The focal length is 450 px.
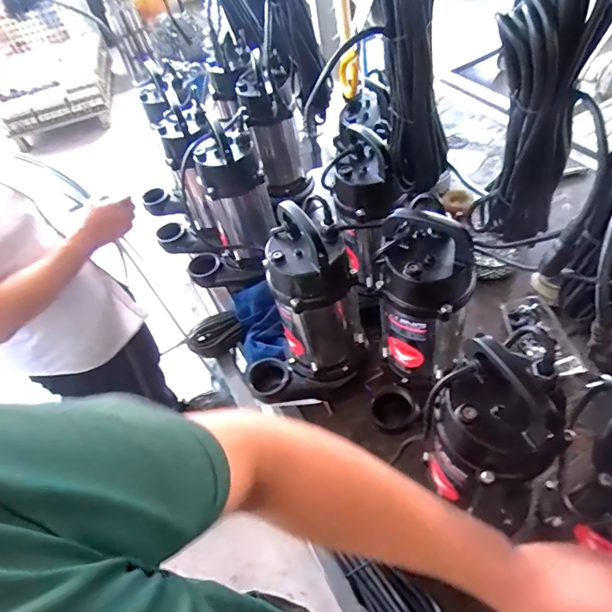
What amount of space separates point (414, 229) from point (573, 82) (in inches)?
9.89

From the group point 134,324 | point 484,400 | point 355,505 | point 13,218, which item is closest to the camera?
point 355,505

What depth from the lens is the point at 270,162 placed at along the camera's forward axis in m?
1.14

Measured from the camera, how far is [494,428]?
437 mm

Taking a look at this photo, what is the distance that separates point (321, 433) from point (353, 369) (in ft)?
1.24

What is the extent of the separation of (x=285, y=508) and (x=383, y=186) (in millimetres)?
489

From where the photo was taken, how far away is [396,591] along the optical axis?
0.59 meters

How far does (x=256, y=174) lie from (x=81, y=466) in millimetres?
669

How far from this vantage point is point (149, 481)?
276mm

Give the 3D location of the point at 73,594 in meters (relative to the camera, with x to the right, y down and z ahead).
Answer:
(-0.099, 0.123, 0.190)

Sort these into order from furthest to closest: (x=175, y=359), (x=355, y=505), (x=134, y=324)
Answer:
(x=175, y=359) → (x=134, y=324) → (x=355, y=505)

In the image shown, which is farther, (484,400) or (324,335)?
(324,335)

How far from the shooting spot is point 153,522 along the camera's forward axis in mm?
262

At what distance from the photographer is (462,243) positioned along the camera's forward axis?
539mm

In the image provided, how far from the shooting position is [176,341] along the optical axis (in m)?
1.71

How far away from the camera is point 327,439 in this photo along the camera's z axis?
417 mm

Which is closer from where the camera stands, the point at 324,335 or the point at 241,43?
the point at 324,335

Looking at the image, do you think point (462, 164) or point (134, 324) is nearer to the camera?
point (134, 324)

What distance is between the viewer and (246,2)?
3.090 feet

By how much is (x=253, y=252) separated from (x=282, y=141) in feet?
1.08

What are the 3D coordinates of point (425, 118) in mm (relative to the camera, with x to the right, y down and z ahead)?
(156, -246, 586)

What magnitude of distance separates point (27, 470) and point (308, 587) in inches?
54.43

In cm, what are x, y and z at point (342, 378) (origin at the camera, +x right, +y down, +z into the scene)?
(6.3, 12.5, 76.9)
